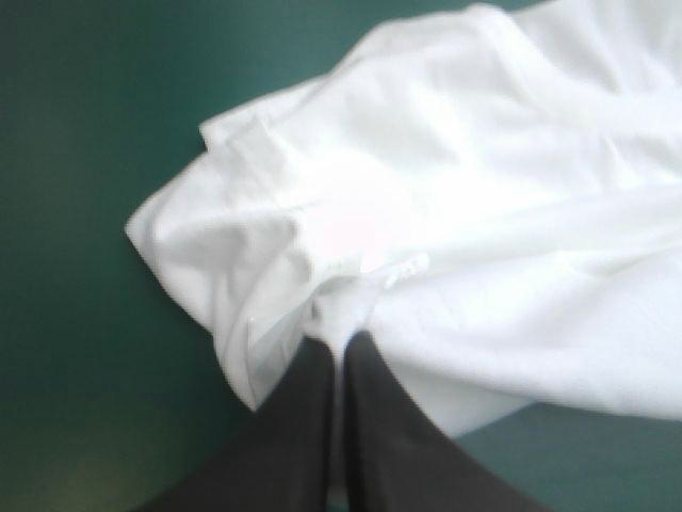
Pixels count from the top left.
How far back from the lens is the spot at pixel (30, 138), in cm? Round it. About 28 centimetres
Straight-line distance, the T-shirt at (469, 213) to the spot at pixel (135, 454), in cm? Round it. About 19 centimetres
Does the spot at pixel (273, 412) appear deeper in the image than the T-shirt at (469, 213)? Nope
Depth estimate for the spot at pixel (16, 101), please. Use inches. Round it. About 11 inches
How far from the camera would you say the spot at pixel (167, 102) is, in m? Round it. About 0.29 metres
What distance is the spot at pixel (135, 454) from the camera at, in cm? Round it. About 24 centimetres
